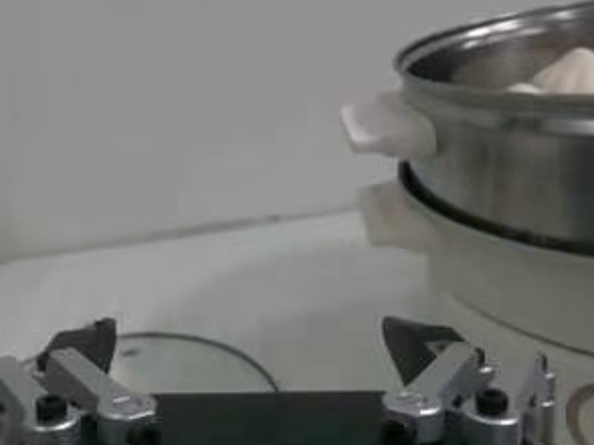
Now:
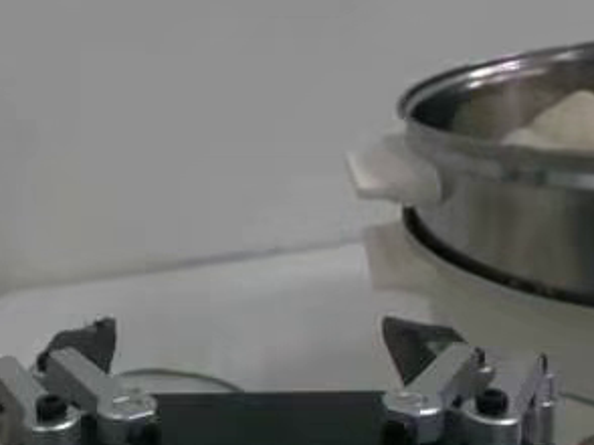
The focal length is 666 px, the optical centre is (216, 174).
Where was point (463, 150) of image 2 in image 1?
[458, 100]
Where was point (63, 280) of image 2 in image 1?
[62, 248]
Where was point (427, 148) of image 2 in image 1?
[422, 102]
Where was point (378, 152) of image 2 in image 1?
[373, 108]
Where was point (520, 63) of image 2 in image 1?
[517, 23]
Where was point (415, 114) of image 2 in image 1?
[411, 69]
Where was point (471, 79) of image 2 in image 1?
[469, 39]
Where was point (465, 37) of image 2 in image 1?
[465, 1]
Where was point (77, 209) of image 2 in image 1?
[75, 177]
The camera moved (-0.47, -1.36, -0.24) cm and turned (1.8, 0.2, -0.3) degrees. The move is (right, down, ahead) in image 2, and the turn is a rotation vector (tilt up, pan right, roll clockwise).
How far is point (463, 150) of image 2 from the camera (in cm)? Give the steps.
In image 1: (458, 100)
Lens distortion: small
Corrected for the turn = (458, 100) rotated by (-1.8, -0.2, 0.3) degrees = (455, 122)
Parallax in y = 122 - 150 = -28 px
Pixels from centre = 122 - 174 = -52 px
Depth = (focal length · move down - pixels from centre · move ahead) / parallax = (666 · (-1.36) - (-52) · (-0.24)) / (-28) = (-905.76 - 12.48) / (-28) = -918.24 / (-28) = 32.8 cm
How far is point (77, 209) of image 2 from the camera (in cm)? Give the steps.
In image 1: (75, 177)
Lens distortion: small
Corrected for the turn = (75, 177) rotated by (-1.8, -0.2, 0.3) degrees = (72, 197)
Parallax in y = 197 - 209 = -12 px
Pixels from centre = 197 - 174 = 23 px
Depth = (focal length · move down - pixels from centre · move ahead) / parallax = (666 · (-1.36) - 23 · (-0.24)) / (-12) = (-905.76 - (-5.52)) / (-12) = -900.24 / (-12) = 75.0 cm
